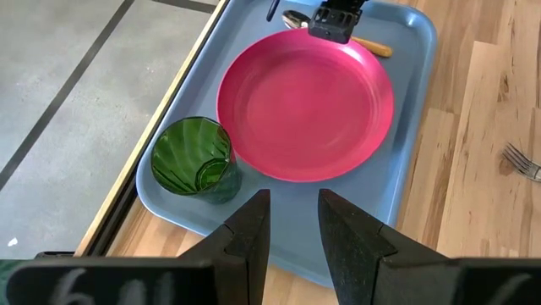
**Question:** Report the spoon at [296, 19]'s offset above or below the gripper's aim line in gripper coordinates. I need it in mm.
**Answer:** 112 mm up

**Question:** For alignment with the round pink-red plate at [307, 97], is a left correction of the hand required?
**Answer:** No

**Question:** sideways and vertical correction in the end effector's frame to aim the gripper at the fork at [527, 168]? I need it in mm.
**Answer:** 330 mm right, 85 mm down

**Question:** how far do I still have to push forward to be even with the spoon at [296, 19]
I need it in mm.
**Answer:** 416 mm

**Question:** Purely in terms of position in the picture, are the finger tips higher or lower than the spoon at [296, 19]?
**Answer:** Lower

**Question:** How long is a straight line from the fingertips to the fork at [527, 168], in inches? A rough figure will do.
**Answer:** 16 in

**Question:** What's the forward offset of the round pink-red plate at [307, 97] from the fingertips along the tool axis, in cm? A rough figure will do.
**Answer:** 33 cm

